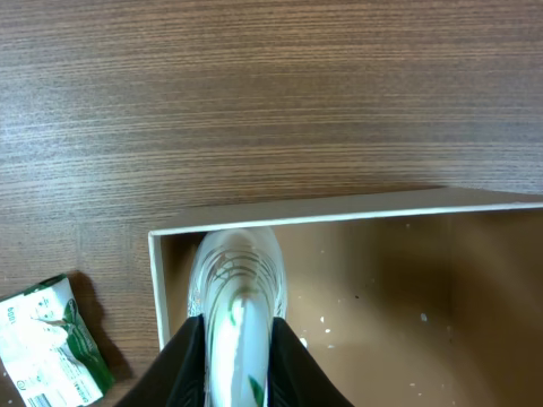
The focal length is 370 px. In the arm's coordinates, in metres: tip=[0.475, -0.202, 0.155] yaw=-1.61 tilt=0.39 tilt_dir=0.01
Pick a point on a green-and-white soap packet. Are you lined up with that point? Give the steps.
Green-and-white soap packet: at (55, 367)
Going straight down, the gripper lands at: (235, 334)
Offset right in the image ≈ -0.120 m
Offset up in the image ≈ -0.083 m
Image right, in the arm's axes = (cos(yaw), sin(yaw)) = (cos(-1.61), sin(-1.61)) = (-0.039, -0.999)
Image up, in the arm's axes = (-sin(yaw), cos(yaw)) = (0.999, -0.039)
Move = offset right × image right + offset up × image up = -0.120 × (-0.039, -0.999) + (-0.083) × (0.999, -0.039) = (-0.078, 0.123) m
Target = tip + move = (0.475, -0.202) + (-0.078, 0.123) = (0.397, -0.079) m
Length of the move = √((-0.078)² + 0.123²) = 0.146 m
Lined up (within 0.02 m)? 0.146 ≥ 0.02, so no
